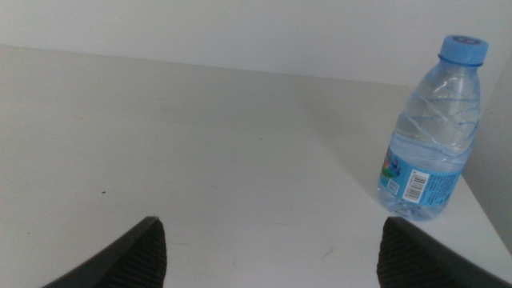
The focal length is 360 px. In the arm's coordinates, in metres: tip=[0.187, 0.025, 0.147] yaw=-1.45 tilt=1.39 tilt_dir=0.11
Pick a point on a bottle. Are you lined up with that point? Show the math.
Bottle: pixel (433, 127)
Where the gripper would land, going straight down: below the image
Gap right in the image ~ 0.138 m
Gap up in the image ~ 0.176 m
Image right, in the arm's axes = (cos(yaw), sin(yaw)) = (cos(-1.45), sin(-1.45)) = (0.121, -0.993)
Image up, in the arm's axes = (-sin(yaw), cos(yaw)) = (0.993, 0.121)
Move = gap right * image right + gap up * image up = 0.138 * (0.121, -0.993) + 0.176 * (0.993, 0.121) = (0.191, -0.116) m
Target = tip + move = (0.187, 0.025) + (0.191, -0.116) = (0.378, -0.091) m
Distance to move = sqrt(0.191**2 + (-0.116)**2) = 0.223 m
Lined up (within 0.02 m)? 0.223 >= 0.02, so no
